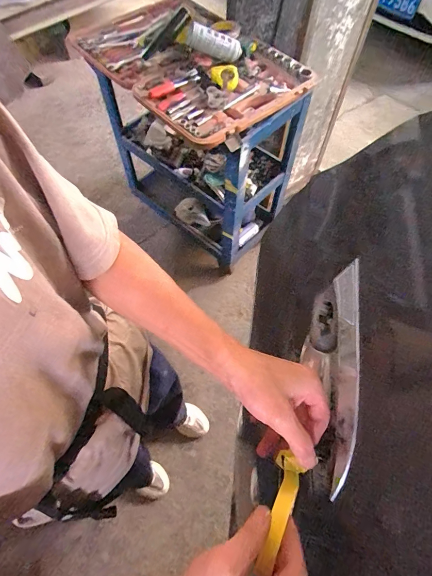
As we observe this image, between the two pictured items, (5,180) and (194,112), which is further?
(194,112)

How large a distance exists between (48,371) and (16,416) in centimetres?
4.6

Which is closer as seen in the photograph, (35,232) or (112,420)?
(35,232)

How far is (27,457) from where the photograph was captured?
1.049ft

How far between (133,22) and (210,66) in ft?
1.834

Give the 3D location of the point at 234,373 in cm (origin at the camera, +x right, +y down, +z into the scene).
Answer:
(1.8, 8.1, 32.1)

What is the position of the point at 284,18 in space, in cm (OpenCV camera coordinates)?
(25.2, -99.6, 125.0)

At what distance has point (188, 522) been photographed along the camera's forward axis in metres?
1.235

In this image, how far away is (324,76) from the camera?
131.6 centimetres

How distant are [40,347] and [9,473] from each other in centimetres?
12.1

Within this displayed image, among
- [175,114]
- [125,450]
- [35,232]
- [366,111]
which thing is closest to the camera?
[35,232]

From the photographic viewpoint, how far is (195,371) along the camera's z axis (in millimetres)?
1459

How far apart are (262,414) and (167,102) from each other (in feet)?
3.200

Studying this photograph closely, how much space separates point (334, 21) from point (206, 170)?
0.670 metres

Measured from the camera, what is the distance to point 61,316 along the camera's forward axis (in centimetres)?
31.7

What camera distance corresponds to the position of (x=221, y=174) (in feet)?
4.343

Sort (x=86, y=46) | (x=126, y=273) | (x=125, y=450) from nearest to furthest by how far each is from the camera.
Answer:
(x=126, y=273) < (x=125, y=450) < (x=86, y=46)

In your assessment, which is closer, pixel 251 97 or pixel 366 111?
pixel 251 97

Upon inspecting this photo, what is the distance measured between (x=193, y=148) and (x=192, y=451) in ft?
3.966

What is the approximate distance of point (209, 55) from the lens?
1081 millimetres

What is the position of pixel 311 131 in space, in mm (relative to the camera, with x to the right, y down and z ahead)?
(456, -749, 1615)

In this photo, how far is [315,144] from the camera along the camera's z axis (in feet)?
5.523

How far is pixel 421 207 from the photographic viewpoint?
0.454m
